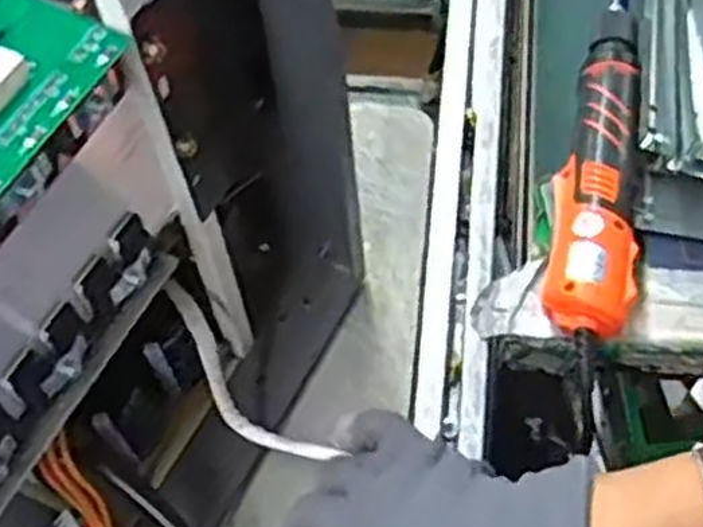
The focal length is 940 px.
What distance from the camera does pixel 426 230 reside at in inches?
23.08

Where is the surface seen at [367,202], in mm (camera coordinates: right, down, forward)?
(14, -37, 607)

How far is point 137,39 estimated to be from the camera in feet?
1.160

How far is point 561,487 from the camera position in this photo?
0.388m

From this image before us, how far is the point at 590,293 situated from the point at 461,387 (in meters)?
0.101

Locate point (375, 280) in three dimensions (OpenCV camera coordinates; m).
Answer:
(0.018, 0.012, 0.579)

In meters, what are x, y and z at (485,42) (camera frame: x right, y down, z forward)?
(0.098, -0.153, 0.669)

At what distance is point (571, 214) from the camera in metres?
0.521

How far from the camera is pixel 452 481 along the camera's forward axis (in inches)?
15.83

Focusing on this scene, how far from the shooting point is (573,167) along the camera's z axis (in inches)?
21.30

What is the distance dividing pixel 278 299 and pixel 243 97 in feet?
0.476

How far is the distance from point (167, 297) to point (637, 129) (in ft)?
0.924

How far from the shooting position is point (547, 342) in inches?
20.38

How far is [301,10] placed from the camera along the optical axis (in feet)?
1.335

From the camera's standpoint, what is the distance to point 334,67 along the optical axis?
0.424 meters

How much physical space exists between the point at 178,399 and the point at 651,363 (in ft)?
0.876
